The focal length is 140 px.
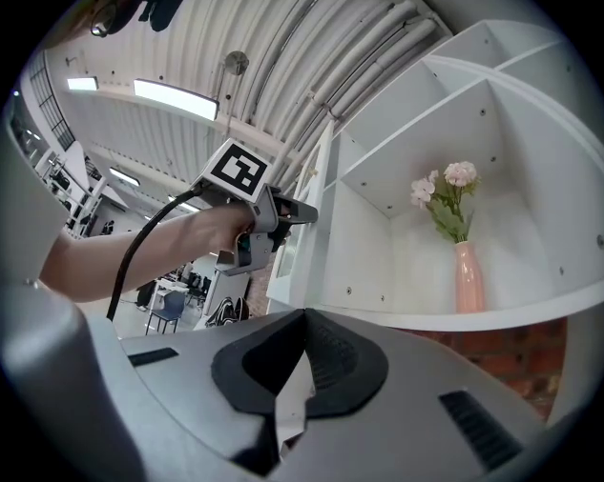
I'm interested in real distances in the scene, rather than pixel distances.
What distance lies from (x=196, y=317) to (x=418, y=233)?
4734 millimetres

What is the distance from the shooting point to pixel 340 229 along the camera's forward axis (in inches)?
11.78

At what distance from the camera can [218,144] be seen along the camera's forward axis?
1685 mm

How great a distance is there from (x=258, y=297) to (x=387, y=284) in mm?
1712

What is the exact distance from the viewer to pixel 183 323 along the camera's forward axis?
2.679 meters

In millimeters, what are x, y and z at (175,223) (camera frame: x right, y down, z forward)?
(-146, -20, 135)

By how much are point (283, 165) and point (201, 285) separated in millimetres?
4736

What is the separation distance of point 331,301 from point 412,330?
0.480 ft

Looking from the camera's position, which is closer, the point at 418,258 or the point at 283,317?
the point at 283,317

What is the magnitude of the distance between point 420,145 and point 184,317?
4788 millimetres

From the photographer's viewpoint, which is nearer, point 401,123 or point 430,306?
point 430,306

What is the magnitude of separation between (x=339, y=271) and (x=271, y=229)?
0.523ft

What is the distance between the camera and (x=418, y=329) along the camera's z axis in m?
0.103

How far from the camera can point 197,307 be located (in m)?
3.637

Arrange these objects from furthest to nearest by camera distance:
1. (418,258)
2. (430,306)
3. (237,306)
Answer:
1. (237,306)
2. (418,258)
3. (430,306)

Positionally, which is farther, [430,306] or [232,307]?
[232,307]

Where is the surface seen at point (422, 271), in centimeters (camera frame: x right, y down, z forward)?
(30.6, 8.1, 30.0)

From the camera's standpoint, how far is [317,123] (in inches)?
39.74

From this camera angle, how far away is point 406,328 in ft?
0.370

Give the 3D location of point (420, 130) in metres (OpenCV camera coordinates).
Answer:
(0.224, -0.209, 0.183)

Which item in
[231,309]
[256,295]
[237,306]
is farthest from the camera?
[256,295]

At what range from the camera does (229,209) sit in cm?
16.8

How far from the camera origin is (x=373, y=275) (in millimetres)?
321
